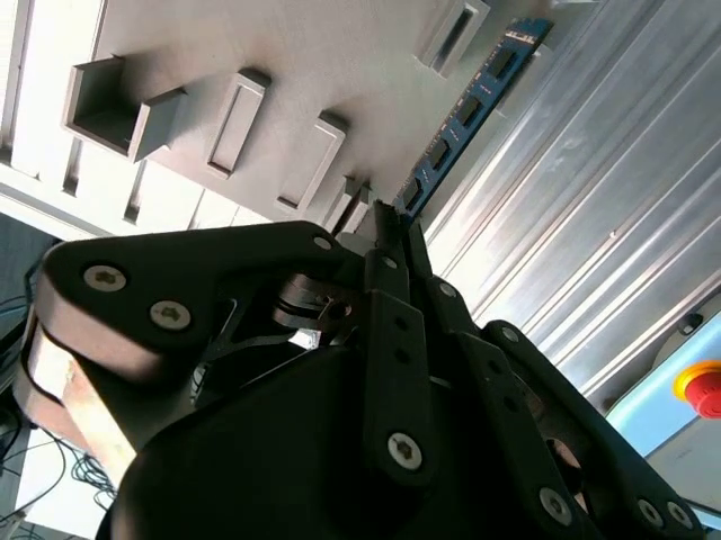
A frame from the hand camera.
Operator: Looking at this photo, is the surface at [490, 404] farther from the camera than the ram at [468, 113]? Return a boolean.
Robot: false
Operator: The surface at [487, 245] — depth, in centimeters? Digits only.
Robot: 29
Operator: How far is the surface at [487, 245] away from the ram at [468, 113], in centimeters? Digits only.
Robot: 14
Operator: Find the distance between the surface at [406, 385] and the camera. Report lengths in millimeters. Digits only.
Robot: 80
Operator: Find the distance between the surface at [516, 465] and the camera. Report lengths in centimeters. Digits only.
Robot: 7
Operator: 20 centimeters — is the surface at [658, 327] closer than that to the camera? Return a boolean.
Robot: false
